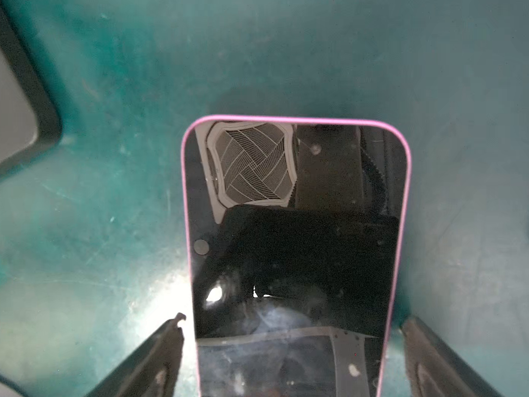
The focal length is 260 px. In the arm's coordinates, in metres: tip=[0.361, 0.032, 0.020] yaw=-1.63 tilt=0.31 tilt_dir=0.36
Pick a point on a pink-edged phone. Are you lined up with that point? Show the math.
Pink-edged phone: at (294, 244)
Where the gripper would land: (290, 332)
Gap right in the picture ~ 0.002 m
Gap up in the picture ~ 0.034 m
Picture right, in the arm's axes = (cos(yaw), sin(yaw)) = (cos(-1.63), sin(-1.63)) = (-0.059, -0.998)
Picture up, in the arm's axes = (-sin(yaw), cos(yaw)) = (0.998, -0.059)
Move = gap right * picture right + gap up * picture up = 0.002 * (-0.059, -0.998) + 0.034 * (0.998, -0.059) = (0.034, -0.004) m
Goal = tip + move = (0.361, 0.032) + (0.034, -0.004) = (0.395, 0.028) m
Distance to move = sqrt(0.034**2 + (-0.004)**2) = 0.034 m
Lined up (within 0.02 m)? 0.034 >= 0.02, so no
